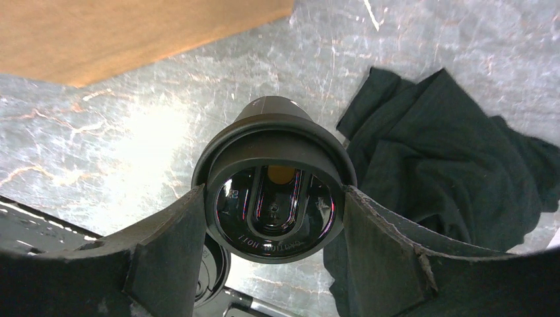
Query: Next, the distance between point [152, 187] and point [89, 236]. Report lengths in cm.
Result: About 10.1 cm
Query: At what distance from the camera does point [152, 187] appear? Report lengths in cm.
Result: About 34.5 cm
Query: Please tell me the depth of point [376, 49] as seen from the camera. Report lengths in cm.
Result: About 33.5 cm
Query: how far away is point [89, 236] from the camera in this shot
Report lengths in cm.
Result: About 35.0 cm
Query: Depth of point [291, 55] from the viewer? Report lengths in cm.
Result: About 33.1 cm
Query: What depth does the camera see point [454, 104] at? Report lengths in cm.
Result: About 30.8 cm
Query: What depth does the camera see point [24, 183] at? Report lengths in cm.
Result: About 33.7 cm
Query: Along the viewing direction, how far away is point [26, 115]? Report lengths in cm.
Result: About 32.5 cm
